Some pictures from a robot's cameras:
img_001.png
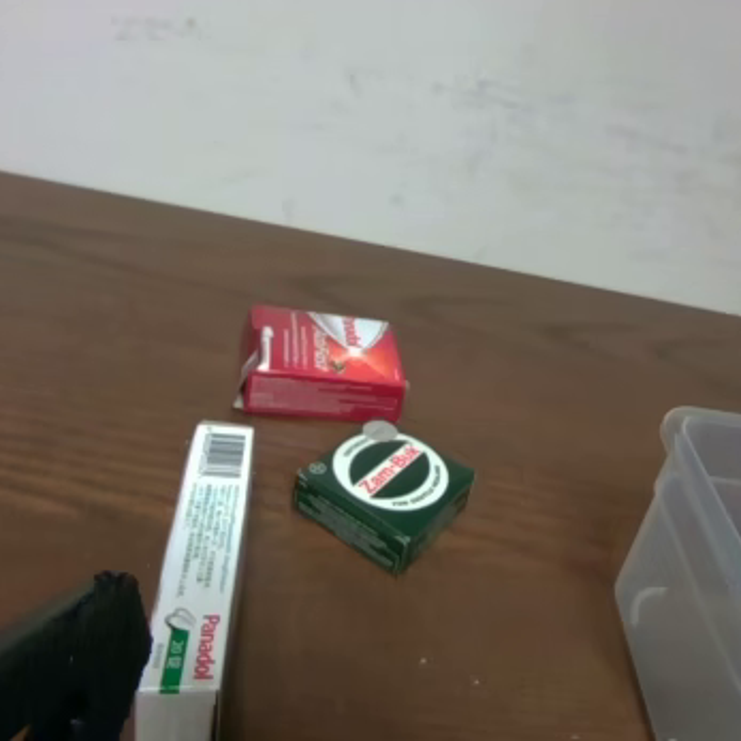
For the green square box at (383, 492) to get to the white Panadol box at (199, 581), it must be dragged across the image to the left.
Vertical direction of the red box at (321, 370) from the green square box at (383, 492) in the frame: up
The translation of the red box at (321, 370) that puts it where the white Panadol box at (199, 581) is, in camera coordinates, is 0.4 inches to the left, 2.6 inches down and 6.0 inches back.
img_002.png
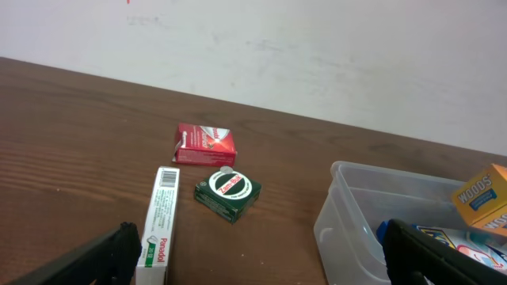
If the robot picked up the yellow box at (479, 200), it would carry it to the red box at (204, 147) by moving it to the left in the frame.
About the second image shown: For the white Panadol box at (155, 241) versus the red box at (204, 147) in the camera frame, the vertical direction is down.
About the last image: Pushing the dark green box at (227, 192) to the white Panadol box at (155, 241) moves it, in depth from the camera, closer
